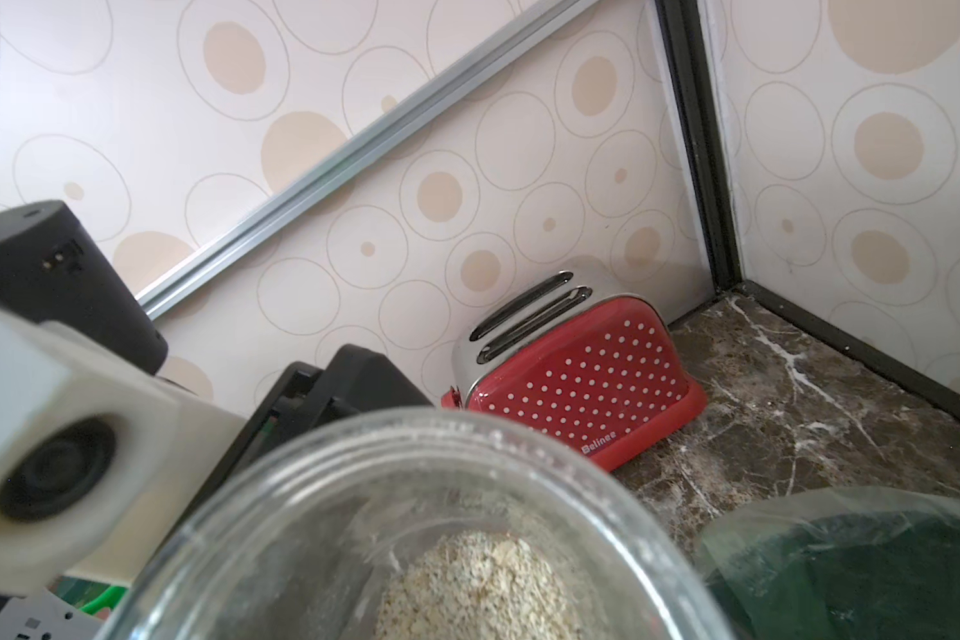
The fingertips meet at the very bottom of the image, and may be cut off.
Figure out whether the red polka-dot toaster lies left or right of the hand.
right
